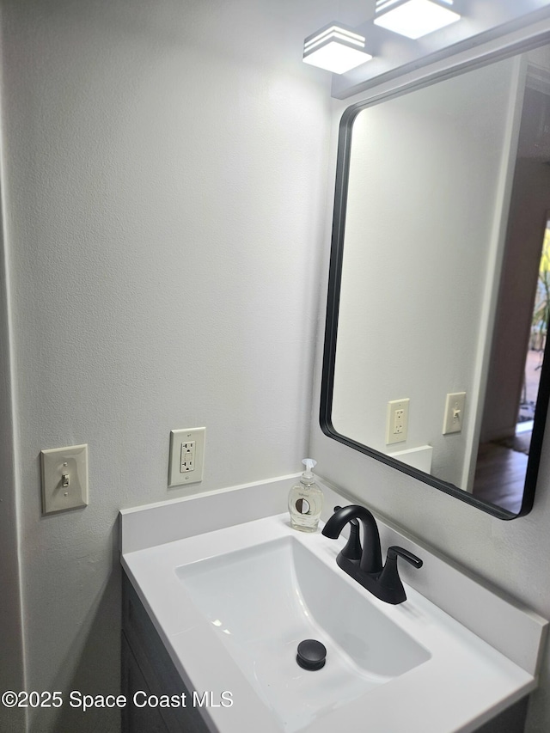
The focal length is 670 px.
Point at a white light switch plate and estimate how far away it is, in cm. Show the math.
Pixel: (64, 478)
Edges: (59, 510), (70, 445)
Apparent size = sqrt((70 - 59)**2 + (510 - 445)**2) = 66 px
Physical size ~ 11.0 cm
Distance from the camera = focal length * physical size / apparent size = 670 * 11.0 / 66 = 111.7 cm
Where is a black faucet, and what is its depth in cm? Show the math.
Pixel: (369, 554)
Edges: (334, 507), (402, 601)
Apparent size = sqrt((402 - 334)**2 + (601 - 507)**2) = 116 px
Physical size ~ 19.6 cm
Distance from the camera = focal length * physical size / apparent size = 670 * 19.6 / 116 = 113.2 cm
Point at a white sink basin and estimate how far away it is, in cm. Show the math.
Pixel: (293, 615)
Edges: (181, 565), (388, 681)
Apparent size = sqrt((388 - 181)**2 + (681 - 565)**2) = 237 px
Physical size ~ 40.4 cm
Distance from the camera = focal length * physical size / apparent size = 670 * 40.4 / 237 = 114.2 cm
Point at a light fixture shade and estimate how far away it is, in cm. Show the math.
Pixel: (335, 49)
Edges: (303, 47), (371, 56)
Apparent size = sqrt((371 - 303)**2 + (56 - 47)**2) = 69 px
Physical size ~ 11.9 cm
Distance from the camera = focal length * physical size / apparent size = 670 * 11.9 / 69 = 115.6 cm
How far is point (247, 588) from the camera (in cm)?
121.5
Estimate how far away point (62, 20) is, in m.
1.01
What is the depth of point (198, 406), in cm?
123.6
